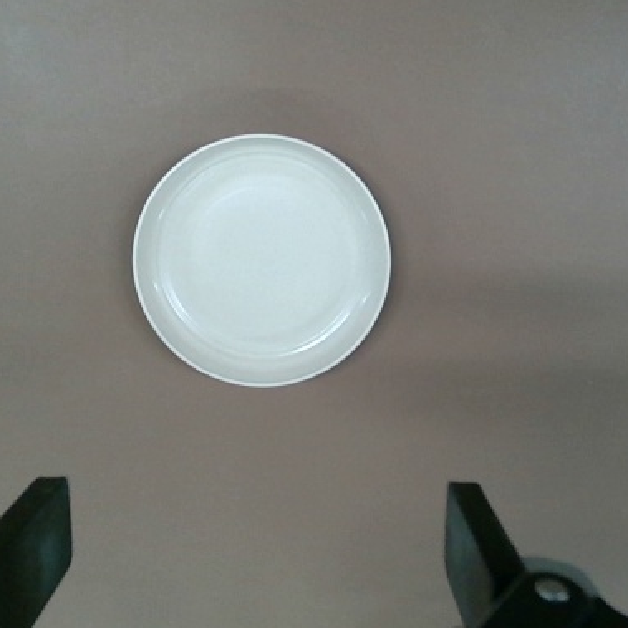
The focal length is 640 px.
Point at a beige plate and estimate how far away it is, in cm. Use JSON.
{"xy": [264, 260], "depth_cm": 51.0}
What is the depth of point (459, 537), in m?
0.13
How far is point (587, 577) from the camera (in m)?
0.56
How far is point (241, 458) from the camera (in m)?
0.55
